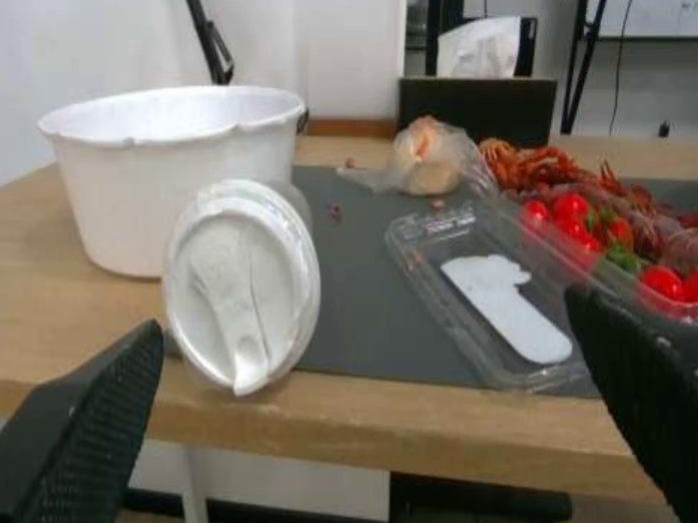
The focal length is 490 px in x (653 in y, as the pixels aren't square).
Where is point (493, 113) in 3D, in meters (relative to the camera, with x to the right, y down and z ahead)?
(0.217, -0.167, 0.747)

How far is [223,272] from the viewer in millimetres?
251

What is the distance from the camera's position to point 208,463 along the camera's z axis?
3.768 feet

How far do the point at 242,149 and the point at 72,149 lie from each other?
12.6cm

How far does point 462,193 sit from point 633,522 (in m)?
1.037

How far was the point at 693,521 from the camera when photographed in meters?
0.082

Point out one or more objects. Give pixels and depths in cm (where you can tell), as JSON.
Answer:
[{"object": "lidded cup", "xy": [242, 284], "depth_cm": 25.2}, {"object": "open clear tray", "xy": [601, 282]}]

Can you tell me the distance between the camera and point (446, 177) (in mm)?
547

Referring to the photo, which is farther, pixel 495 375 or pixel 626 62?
pixel 626 62

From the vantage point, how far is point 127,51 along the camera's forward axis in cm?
89.4

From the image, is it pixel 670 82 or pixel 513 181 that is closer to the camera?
pixel 513 181

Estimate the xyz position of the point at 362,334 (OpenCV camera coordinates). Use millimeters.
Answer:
(9, 37, 326)

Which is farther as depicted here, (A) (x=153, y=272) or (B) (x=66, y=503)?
(A) (x=153, y=272)

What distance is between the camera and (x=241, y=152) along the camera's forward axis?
14.42 inches

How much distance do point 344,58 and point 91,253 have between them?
52.4 centimetres

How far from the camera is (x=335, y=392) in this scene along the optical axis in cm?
27.8

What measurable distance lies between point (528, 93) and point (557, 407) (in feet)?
1.807

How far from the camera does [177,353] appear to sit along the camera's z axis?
1.008ft
